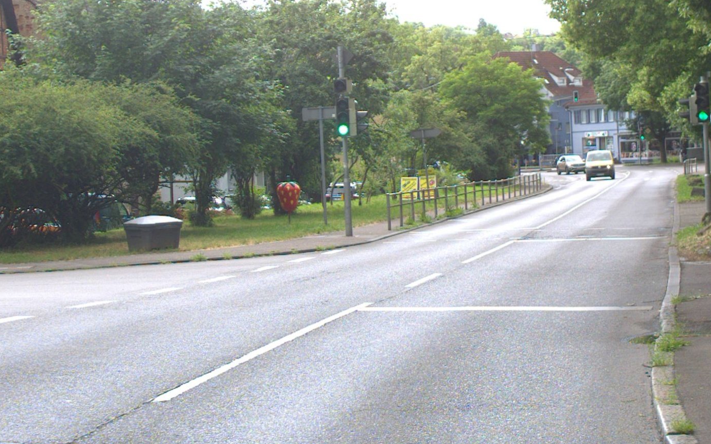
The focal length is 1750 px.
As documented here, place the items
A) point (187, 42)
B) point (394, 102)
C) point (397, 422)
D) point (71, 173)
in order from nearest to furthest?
point (397, 422), point (71, 173), point (187, 42), point (394, 102)

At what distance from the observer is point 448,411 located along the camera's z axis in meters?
11.5

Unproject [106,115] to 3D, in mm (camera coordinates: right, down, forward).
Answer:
(-5053, -2138, 35432)

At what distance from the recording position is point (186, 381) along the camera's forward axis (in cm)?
1316

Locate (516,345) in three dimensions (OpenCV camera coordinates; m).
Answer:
(1.46, 1.11, 16.05)

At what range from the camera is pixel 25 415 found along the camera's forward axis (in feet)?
36.3

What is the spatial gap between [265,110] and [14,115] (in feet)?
33.1

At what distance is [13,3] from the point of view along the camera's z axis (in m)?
61.4

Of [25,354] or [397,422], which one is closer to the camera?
[397,422]

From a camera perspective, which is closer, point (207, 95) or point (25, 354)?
point (25, 354)

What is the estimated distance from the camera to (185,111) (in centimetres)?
4021

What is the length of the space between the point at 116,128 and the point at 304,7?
20030mm

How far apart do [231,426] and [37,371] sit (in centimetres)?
351

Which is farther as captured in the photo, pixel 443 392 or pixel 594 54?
pixel 594 54

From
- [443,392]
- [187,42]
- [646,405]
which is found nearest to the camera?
[646,405]

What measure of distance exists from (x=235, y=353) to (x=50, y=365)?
1836 millimetres

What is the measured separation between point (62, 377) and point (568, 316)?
293 inches

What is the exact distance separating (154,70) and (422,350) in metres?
29.1

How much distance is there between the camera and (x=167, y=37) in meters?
44.5

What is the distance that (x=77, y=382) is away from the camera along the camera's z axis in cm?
1294

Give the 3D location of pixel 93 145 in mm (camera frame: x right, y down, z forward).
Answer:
(-5302, -1552, 35372)

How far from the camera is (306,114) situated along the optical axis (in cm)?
5375

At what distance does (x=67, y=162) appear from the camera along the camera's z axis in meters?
34.8
